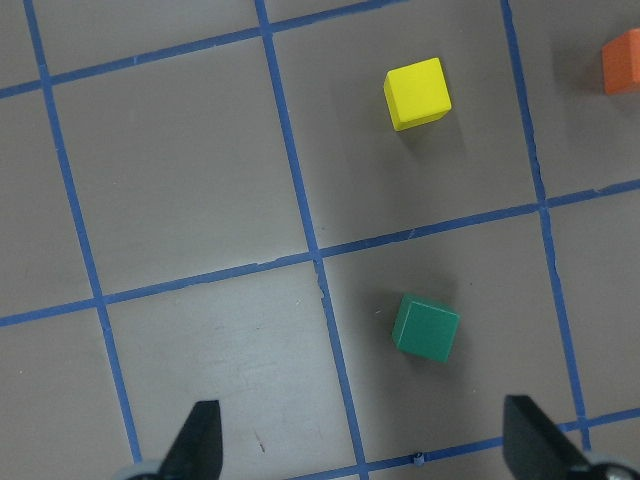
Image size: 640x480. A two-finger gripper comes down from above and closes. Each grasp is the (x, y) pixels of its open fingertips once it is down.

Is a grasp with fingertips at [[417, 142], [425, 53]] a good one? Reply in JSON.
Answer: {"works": true}

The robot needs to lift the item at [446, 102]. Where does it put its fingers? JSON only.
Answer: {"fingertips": [[378, 109], [449, 88]]}

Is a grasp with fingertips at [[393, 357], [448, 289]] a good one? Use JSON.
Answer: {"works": true}

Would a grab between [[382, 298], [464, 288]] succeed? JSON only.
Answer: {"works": false, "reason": "slips"}

